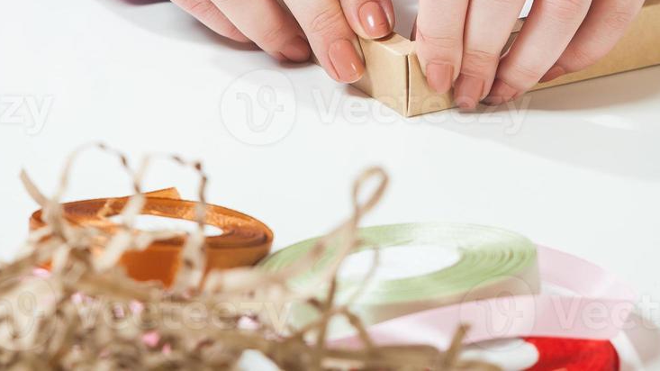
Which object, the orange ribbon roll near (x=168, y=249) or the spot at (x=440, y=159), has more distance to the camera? The spot at (x=440, y=159)
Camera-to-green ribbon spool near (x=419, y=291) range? 27.6 inches
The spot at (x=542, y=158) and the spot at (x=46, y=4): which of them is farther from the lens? The spot at (x=46, y=4)
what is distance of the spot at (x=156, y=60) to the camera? 37.5 inches
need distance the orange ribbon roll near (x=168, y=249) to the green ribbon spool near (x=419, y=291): 3.6 inches
